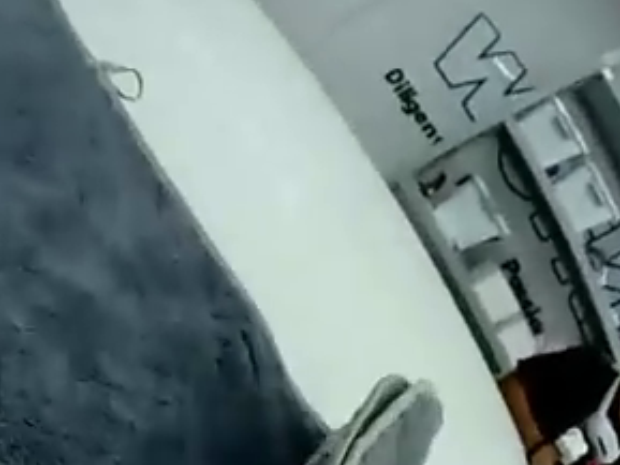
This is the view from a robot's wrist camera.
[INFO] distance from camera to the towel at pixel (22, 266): 0.5 feet
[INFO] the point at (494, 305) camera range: 6.8 feet
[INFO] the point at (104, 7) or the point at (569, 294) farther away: The point at (569, 294)
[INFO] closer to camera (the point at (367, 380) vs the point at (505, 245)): The point at (367, 380)
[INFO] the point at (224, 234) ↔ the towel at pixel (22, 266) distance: 0.5 feet
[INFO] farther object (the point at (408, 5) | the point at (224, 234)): The point at (408, 5)
